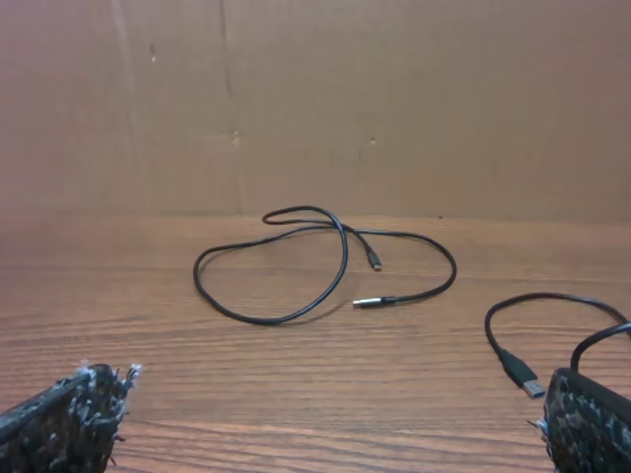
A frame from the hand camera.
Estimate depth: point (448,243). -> About 545 millimetres.
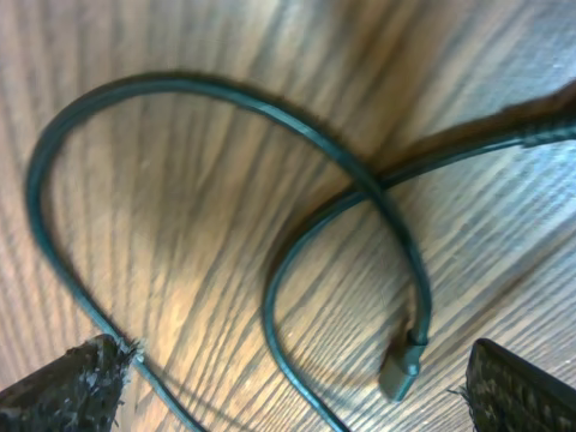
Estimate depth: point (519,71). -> About 82 millimetres.
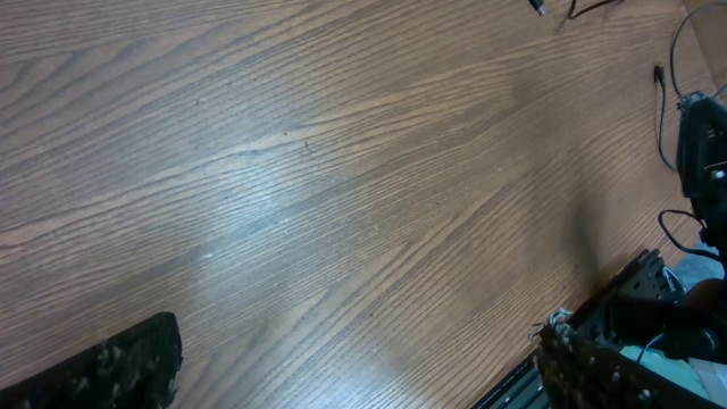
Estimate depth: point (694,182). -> About 310 millimetres.
